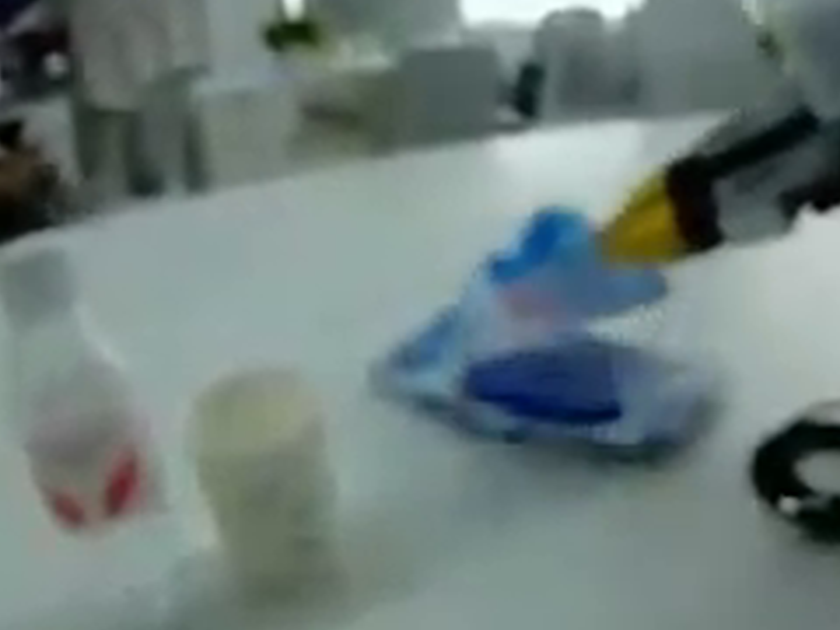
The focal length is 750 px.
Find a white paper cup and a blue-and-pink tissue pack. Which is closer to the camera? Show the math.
White paper cup: pixel (253, 432), depth ≈ 30.0 cm
Blue-and-pink tissue pack: pixel (519, 369), depth ≈ 48.3 cm
Comparison: 30.0 < 48.3
Closer to the camera: white paper cup
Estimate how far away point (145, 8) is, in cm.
219.8
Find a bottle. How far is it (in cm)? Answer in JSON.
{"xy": [82, 432], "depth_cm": 25.4}
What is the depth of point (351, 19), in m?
5.546
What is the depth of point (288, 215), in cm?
89.4
